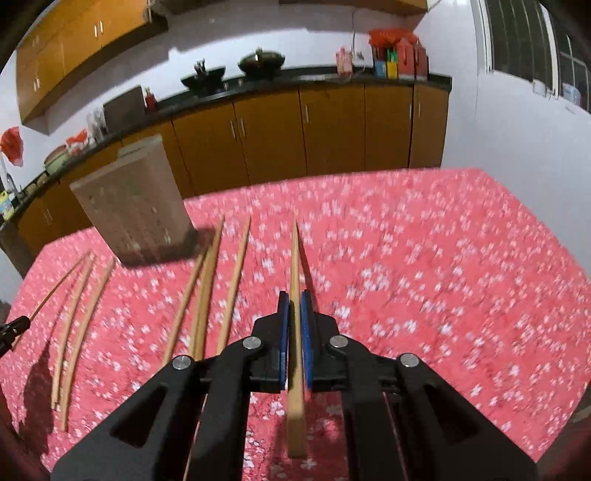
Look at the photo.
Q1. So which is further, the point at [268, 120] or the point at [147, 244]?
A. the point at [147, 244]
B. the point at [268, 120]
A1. B.

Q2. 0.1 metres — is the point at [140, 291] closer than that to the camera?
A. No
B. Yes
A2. A.

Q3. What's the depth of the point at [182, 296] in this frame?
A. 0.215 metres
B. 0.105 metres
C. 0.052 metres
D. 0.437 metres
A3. A.

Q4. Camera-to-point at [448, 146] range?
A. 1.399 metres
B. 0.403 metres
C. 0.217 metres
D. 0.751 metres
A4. A.

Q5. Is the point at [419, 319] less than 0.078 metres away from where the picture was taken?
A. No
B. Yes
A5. A.

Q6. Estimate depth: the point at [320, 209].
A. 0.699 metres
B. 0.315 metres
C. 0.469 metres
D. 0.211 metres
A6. B.

